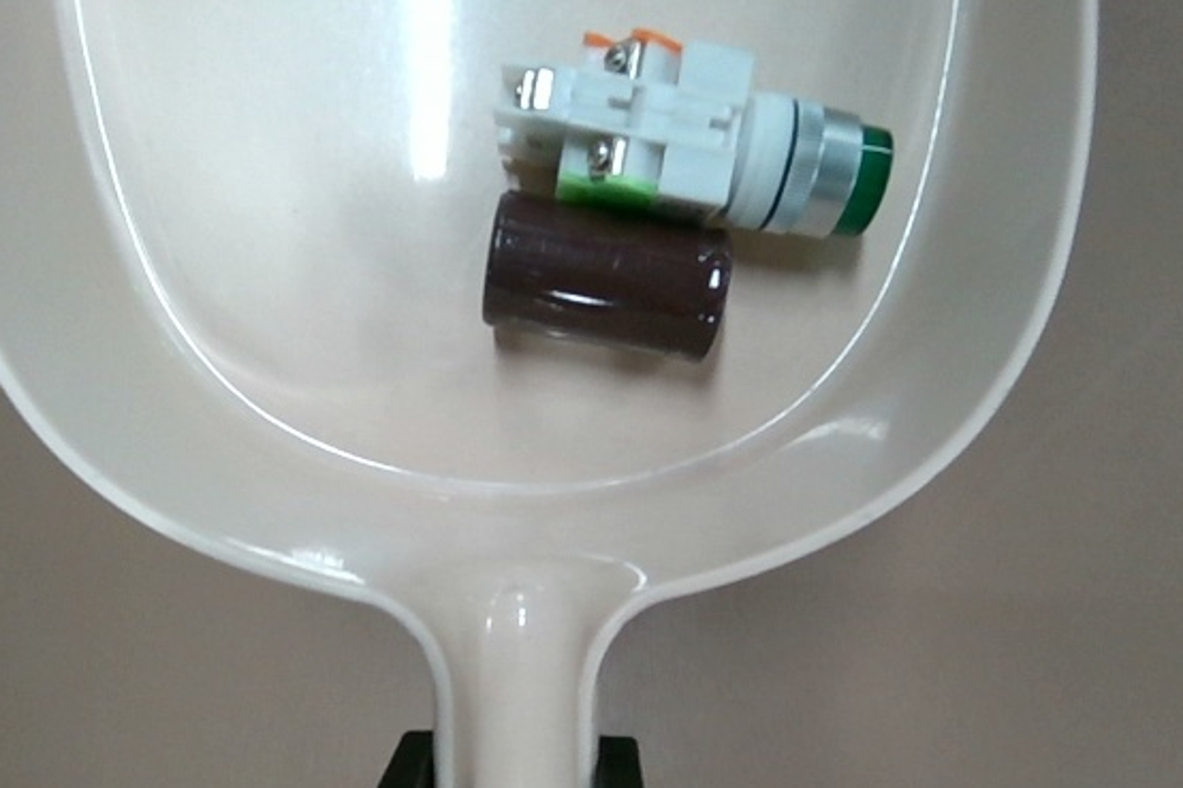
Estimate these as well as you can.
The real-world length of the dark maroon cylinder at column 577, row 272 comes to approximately 5cm.
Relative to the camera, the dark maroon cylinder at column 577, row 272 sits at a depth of 17cm.
